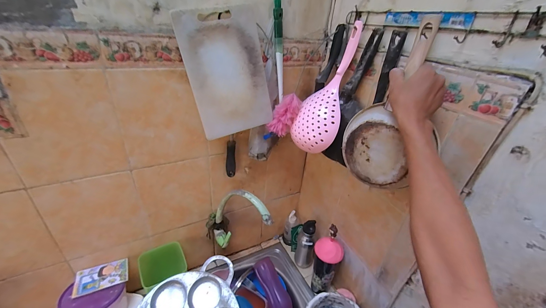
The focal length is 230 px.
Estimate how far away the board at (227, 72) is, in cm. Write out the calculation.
Endpoints: (210, 8), (241, 131)
Actual size ~ 31.2 cm
Size in pixels = sqrt((241 - 210)**2 + (131 - 8)**2) = 127 px
Depth = focal length * actual size / size in pixels = 230 * 31.2 / 127 = 56.5 cm
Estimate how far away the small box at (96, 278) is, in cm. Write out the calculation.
Endpoints: (73, 286), (128, 269)
Actual size ~ 16.0 cm
Size in pixels = sqrt((128 - 73)**2 + (286 - 269)**2) = 58 px
Depth = focal length * actual size / size in pixels = 230 * 16.0 / 58 = 63.4 cm
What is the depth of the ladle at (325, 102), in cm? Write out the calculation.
Endpoints: (362, 22), (303, 151)
Actual size ~ 36.7 cm
Size in pixels = sqrt((362 - 303)**2 + (151 - 22)**2) = 142 px
Depth = focal length * actual size / size in pixels = 230 * 36.7 / 142 = 59.4 cm
